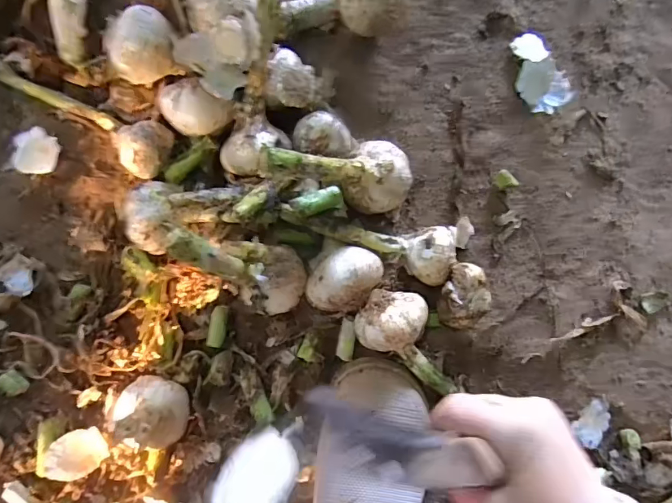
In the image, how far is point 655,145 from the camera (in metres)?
0.44

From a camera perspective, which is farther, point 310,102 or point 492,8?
point 492,8

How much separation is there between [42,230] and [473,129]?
1.244ft

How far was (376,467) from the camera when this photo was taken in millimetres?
181

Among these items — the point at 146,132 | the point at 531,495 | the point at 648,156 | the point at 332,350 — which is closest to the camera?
the point at 531,495

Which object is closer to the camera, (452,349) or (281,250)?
(281,250)

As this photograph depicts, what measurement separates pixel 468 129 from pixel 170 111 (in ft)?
0.83

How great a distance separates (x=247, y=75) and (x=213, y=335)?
0.21 metres

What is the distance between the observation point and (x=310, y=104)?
0.36m

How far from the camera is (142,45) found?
1.097 feet

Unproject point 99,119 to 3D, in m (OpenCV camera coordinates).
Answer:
(-0.191, -0.107, 0.366)

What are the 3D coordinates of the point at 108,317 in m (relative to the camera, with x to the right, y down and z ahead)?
(-0.187, 0.054, 0.371)

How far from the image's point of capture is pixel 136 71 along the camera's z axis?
1.133 ft

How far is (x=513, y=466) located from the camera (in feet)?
0.81

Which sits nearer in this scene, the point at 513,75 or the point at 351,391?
the point at 351,391

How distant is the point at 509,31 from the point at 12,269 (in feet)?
1.56

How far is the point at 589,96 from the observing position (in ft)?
1.41

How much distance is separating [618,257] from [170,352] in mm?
409

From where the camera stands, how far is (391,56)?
407 millimetres

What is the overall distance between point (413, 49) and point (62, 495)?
48.2cm

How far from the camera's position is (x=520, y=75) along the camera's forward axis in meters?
0.41

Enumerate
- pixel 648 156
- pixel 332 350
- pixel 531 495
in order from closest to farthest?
pixel 531 495, pixel 332 350, pixel 648 156

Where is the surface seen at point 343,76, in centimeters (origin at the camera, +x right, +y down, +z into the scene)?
(0.7, -15.5, 40.2)
